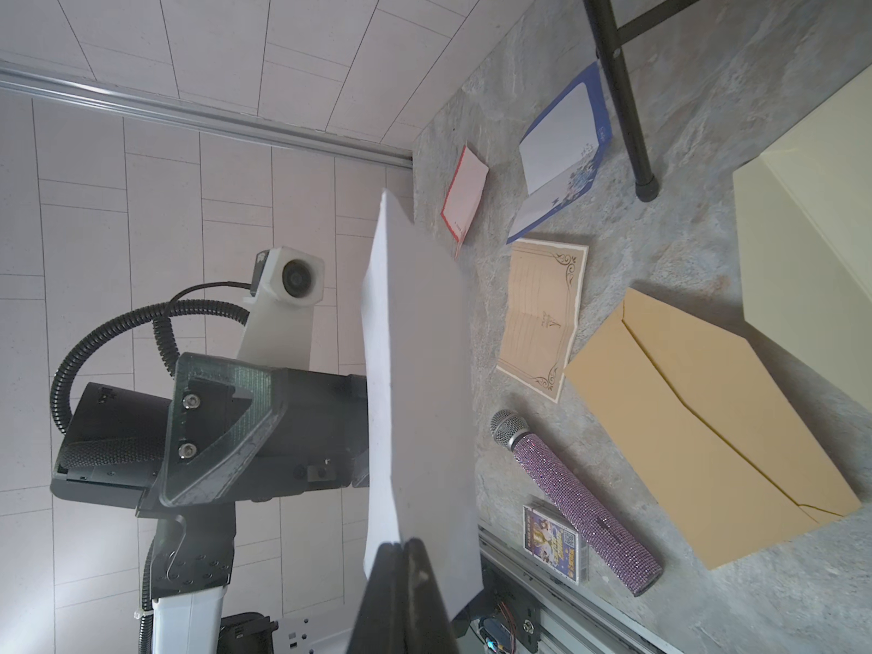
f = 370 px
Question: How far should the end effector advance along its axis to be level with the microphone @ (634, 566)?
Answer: 17.3 cm.

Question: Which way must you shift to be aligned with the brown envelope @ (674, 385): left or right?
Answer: Right.

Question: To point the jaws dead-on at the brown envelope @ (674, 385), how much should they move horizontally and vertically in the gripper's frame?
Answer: 26.3 cm to the right / 9.9 cm down.

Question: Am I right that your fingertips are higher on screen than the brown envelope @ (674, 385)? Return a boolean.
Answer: False.

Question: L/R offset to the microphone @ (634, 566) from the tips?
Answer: 23.2 cm to the right.

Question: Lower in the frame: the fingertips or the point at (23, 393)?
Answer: The fingertips.

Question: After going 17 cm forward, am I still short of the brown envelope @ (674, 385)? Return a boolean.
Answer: True

